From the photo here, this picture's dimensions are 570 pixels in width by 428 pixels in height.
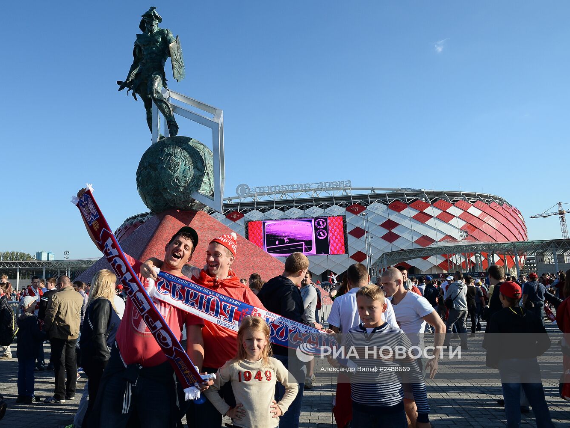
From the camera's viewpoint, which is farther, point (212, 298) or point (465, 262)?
point (465, 262)

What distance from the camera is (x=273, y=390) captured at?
8.33ft

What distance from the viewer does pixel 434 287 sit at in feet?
41.8

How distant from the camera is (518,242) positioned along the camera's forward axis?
1278 inches

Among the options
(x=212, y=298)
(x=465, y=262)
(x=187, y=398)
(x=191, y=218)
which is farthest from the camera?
(x=465, y=262)

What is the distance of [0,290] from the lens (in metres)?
8.65

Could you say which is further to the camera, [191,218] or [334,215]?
[334,215]

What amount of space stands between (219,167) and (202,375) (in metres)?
12.8

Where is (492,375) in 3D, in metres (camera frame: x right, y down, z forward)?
(3.30, 2.56, 6.34)

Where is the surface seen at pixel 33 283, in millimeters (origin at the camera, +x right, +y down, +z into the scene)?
(-7023, 1939, 11286)

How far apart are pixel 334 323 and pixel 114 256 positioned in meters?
2.04

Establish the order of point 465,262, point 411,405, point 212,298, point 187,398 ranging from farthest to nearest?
point 465,262 > point 411,405 > point 212,298 > point 187,398

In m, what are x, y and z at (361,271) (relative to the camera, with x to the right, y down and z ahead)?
(0.76, 0.57, 3.98)

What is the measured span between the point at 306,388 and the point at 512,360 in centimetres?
305

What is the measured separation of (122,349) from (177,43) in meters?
15.1

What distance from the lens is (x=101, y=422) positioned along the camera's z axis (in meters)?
2.30

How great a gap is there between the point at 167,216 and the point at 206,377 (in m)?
13.0

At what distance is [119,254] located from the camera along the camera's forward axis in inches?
100

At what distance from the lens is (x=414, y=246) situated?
150ft

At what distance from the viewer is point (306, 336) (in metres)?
3.20

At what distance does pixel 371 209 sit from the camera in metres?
48.1

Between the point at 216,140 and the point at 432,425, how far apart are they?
12.6 m

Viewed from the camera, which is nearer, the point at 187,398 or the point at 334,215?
the point at 187,398
